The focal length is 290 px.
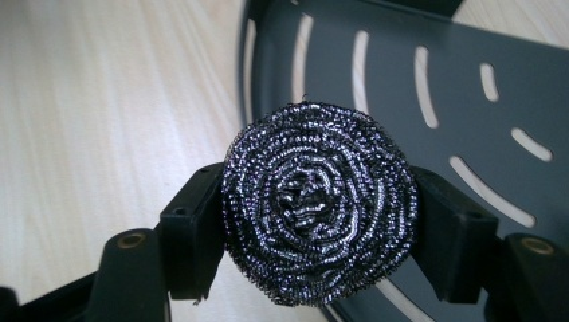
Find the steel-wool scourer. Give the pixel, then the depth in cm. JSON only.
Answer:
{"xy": [320, 209], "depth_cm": 6.8}

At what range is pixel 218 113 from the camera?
202mm

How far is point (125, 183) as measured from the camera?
199 mm

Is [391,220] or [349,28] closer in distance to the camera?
[391,220]

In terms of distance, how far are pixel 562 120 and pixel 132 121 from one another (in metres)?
0.277

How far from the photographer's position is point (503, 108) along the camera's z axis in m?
0.178

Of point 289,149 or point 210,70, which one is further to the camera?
point 210,70

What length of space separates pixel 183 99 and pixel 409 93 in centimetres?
15.4

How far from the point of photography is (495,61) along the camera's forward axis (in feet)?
0.605

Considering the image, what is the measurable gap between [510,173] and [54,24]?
34.7 cm

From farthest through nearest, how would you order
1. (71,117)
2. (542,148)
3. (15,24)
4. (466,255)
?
1. (15,24)
2. (71,117)
3. (542,148)
4. (466,255)

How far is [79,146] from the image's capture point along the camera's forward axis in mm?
209

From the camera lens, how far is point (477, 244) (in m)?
0.063

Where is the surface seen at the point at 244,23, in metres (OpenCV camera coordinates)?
(-0.028, -0.100, 0.212)

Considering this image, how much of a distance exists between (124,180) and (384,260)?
18.7cm

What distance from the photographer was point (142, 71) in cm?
21.6

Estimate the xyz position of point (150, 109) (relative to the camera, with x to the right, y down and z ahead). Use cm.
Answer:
(-9.5, -3.7, 20.9)

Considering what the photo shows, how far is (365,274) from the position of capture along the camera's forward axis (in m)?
0.070
